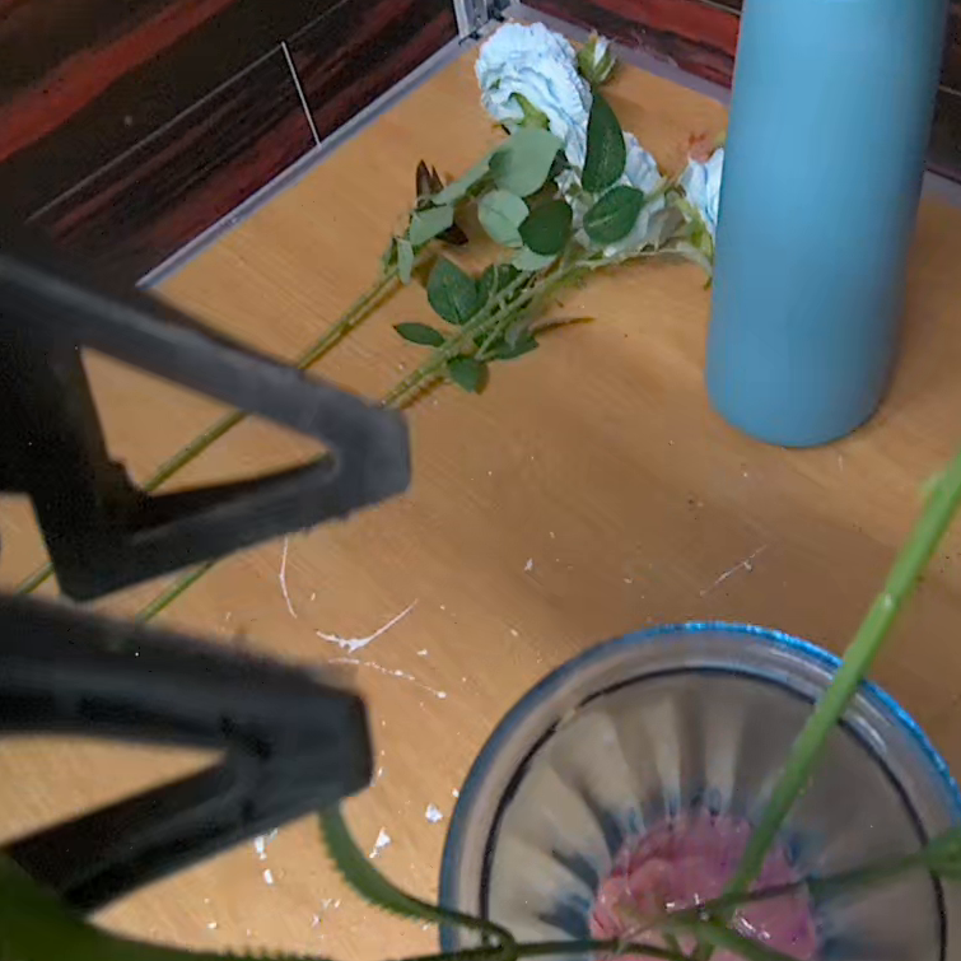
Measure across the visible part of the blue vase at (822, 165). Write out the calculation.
Actual size ≈ 8.0 cm
Edge pixels: (727, 152), (921, 179)
Size in the image = √((921 - 727)² + (179 - 152)²) = 196 px
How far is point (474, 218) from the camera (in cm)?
58.7
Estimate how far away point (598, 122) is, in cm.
47.7
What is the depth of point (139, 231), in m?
0.652
